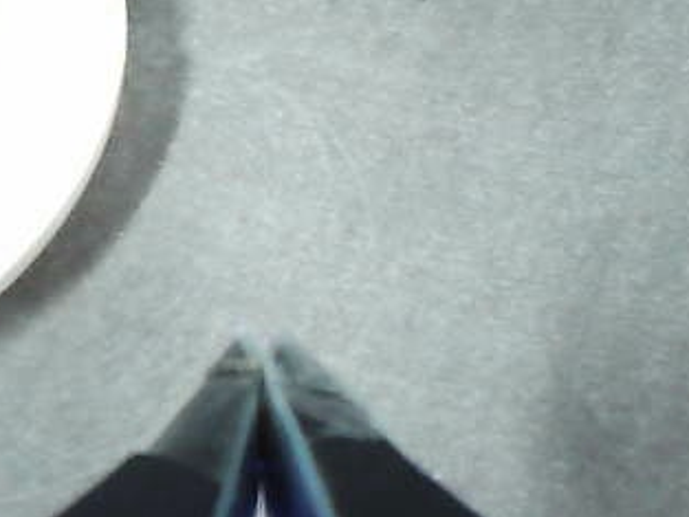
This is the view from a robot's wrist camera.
* **more remote of the surface at [133, 256] and the surface at [304, 496]:** the surface at [133, 256]
* **depth at the plate at [16, 64]:** 0.31 m
* **the surface at [124, 104] minus the surface at [643, 456] depth:** 0.06 m
* **nearer of the surface at [646, 265] and the surface at [324, 25]:** the surface at [646, 265]
